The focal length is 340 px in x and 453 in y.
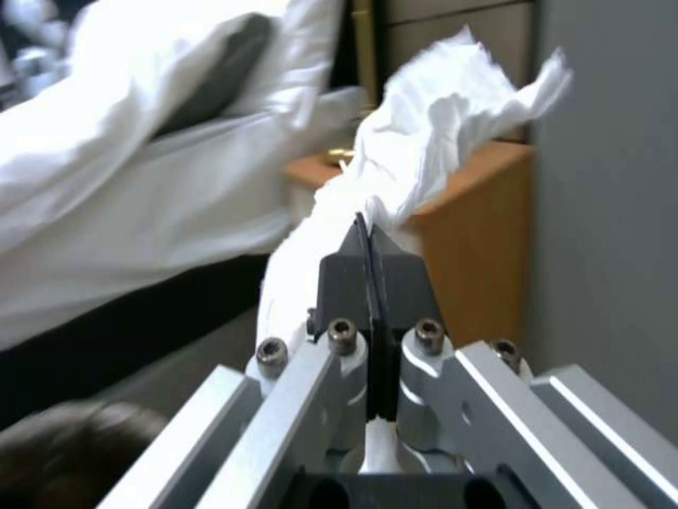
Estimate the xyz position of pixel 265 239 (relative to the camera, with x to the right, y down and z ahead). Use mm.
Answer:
(-165, -24, 752)

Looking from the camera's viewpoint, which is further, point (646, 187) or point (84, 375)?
point (84, 375)

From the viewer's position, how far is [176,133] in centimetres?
64.7

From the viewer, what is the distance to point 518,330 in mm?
703

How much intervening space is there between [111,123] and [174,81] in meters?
0.123

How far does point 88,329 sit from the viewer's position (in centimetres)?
63.0

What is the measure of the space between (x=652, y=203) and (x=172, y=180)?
2.533 ft

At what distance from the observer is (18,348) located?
22.62 inches

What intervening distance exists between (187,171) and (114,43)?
7.65 inches

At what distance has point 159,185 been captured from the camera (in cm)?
62.8

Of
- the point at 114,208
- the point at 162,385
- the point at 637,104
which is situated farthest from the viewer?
the point at 162,385

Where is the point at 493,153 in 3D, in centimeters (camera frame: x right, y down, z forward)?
(26.2, -13.0, 59.0)

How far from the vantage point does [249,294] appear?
81.7 cm

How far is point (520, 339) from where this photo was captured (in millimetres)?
724

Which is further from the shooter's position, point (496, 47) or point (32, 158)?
point (496, 47)

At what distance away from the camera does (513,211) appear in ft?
1.901

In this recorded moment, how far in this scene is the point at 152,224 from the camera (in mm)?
629

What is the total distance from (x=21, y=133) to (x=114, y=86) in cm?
13.6

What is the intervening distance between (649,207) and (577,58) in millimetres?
192

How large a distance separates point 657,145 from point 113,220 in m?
0.835

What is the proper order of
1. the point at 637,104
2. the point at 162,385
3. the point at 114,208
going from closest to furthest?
the point at 637,104, the point at 114,208, the point at 162,385

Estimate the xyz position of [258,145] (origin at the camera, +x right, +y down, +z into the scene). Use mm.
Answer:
(-168, -166, 705)

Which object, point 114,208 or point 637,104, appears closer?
point 637,104
